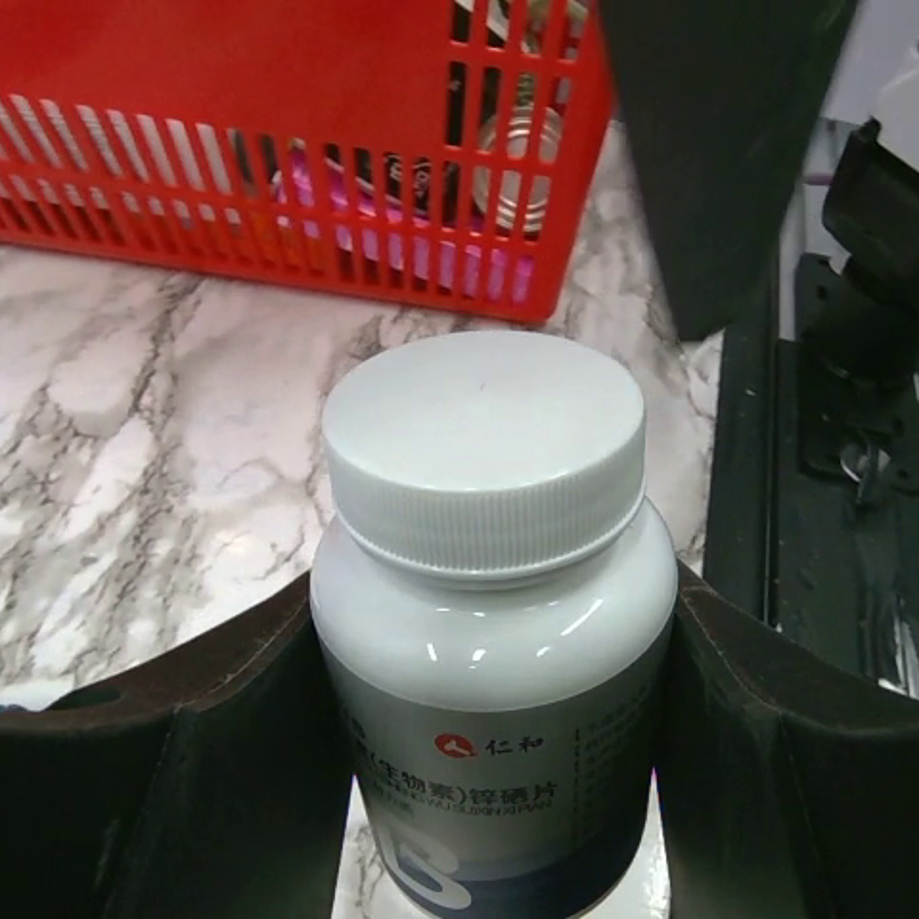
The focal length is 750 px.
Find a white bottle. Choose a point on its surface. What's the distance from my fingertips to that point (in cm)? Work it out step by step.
Where the fingertips would meet: at (507, 563), depth ≈ 14.9 cm
White bottle: at (493, 569), depth ≈ 7.9 cm
Forward = object depth - fingertip depth = 7.9 - 14.9 = -7.0 cm
Right of the fingertips ≈ 0.1 cm
Down from the fingertips ≈ -0.8 cm
Distance = √(forward² + right² + down²) = √((-7.0)² + 0.1² + (-0.8)²) = 7.0 cm
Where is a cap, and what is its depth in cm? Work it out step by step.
Location: (485, 450)
Edges: (328, 455), (642, 455)
Size in the image = 642 - 328 = 314 px
True size ≈ 3.4 cm
Depth = focal length · true size / size in the image = 750 · 3.4 / 314 = 8.1 cm
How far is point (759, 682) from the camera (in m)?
0.08
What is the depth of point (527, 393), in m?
0.09
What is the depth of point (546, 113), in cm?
34.7
